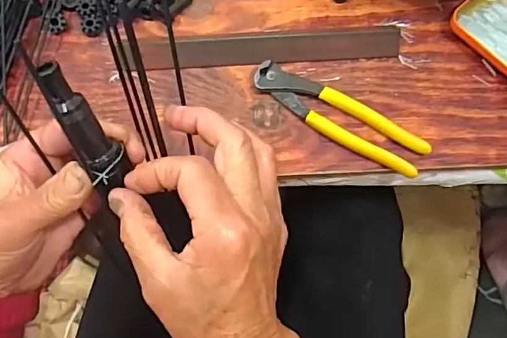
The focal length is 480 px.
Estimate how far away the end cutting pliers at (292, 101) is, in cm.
42.2
